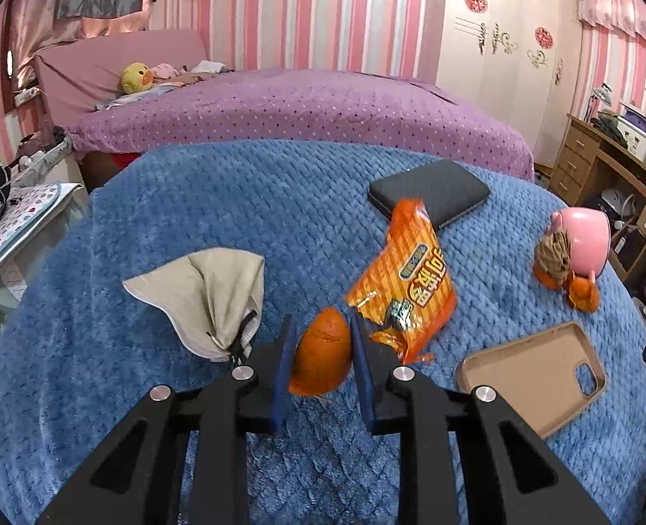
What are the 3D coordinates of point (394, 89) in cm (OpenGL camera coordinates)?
(35.8, 85.7, -112.6)

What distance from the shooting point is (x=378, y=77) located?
1.60 m

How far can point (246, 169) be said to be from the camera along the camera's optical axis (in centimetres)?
29.5

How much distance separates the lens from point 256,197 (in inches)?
10.14

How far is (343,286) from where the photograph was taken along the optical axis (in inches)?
7.66

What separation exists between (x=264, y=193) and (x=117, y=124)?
1.08 metres

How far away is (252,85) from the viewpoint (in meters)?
1.07

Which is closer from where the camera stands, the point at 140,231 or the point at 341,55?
the point at 140,231

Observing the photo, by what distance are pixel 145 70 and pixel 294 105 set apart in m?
1.31

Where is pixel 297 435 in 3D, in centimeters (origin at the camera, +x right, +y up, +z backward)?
(-1.3, -8.9, -11.9)

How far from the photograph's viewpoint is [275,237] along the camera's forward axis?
22.4 cm

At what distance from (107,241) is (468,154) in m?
1.01

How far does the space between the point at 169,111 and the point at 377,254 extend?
1012 millimetres

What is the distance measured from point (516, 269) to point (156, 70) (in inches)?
87.06

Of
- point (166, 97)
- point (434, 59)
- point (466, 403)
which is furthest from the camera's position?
point (434, 59)

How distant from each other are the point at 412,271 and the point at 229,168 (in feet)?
0.77

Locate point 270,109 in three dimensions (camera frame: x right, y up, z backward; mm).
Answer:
(-171, 496, -781)

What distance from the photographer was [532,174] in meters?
0.80

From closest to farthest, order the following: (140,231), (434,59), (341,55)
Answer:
(140,231)
(434,59)
(341,55)

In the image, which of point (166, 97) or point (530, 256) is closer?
point (530, 256)

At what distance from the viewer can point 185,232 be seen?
21.8 cm

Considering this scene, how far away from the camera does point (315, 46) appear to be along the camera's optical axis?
80.43 inches
